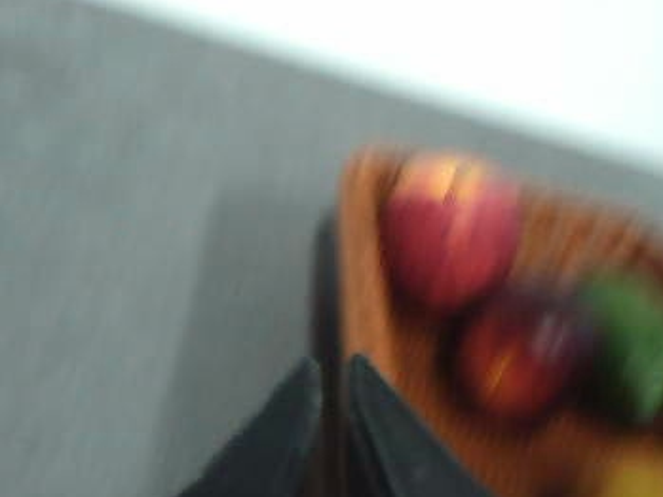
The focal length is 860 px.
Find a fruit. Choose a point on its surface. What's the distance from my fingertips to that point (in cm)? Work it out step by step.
Where the fingertips would meet: pixel (340, 382), depth ≈ 12.3 cm
Fruit: pixel (643, 327), depth ≈ 38.8 cm
Ahead = object depth - fingertip depth = 38.8 - 12.3 = 26.5 cm
Right of the fingertips ≈ 13.8 cm
Down from the fingertips ≈ 3.9 cm
Distance = √(ahead² + right² + down²) = √(26.5² + 13.8² + 3.9²) = 30.1 cm
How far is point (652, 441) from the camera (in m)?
0.40
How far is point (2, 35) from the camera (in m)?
0.61
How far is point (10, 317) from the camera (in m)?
0.36
